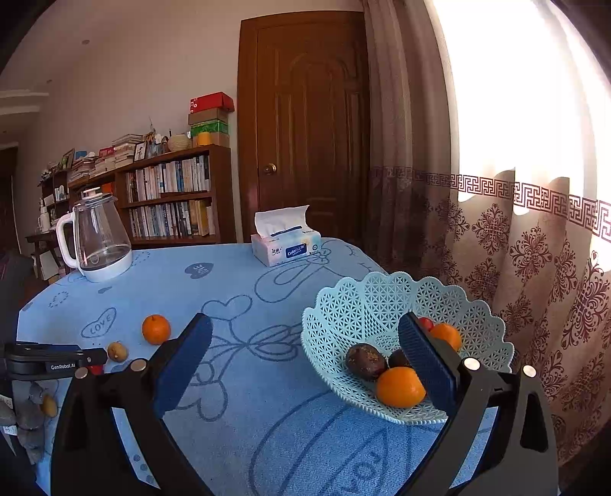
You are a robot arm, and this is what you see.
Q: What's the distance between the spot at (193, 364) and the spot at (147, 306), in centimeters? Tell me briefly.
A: approx 30.7 centimeters
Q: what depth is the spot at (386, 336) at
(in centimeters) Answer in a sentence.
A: I'd estimate 25.7 centimeters.
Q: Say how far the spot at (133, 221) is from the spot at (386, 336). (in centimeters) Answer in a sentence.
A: I get 174.3 centimeters.
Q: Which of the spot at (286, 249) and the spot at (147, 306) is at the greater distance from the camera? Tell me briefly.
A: Looks like the spot at (286, 249).
